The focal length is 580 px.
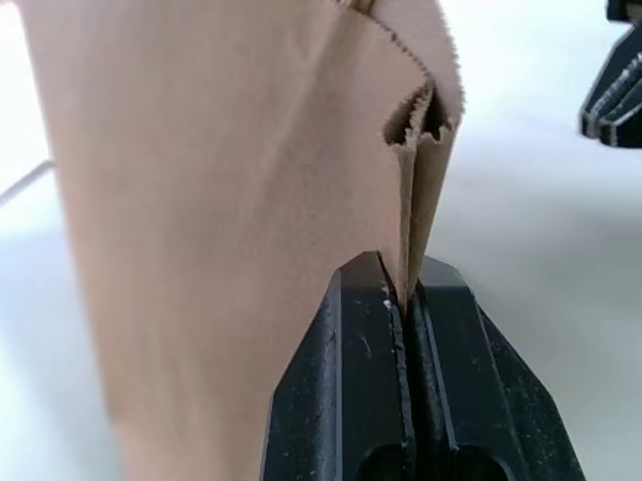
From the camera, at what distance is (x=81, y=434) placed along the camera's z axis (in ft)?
0.63

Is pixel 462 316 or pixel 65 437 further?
pixel 65 437

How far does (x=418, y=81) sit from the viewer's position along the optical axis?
77 mm

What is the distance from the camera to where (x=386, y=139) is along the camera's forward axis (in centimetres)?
7.9

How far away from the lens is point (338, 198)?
0.305ft

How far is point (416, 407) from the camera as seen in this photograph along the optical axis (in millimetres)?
65

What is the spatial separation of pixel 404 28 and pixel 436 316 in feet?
0.13

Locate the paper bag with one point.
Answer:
(225, 176)

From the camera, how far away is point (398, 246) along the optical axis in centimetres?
7.8

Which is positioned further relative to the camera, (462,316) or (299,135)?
(299,135)

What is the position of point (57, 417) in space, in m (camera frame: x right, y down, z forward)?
(-0.090, 0.061, 0.197)

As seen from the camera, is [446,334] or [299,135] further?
[299,135]

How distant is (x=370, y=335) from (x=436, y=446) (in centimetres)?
1.5

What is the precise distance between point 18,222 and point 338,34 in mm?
238

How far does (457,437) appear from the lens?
58mm

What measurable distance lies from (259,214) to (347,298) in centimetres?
4.5

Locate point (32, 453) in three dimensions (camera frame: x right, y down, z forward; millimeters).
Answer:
(-95, 70, 189)

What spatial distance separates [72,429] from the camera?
7.59 inches
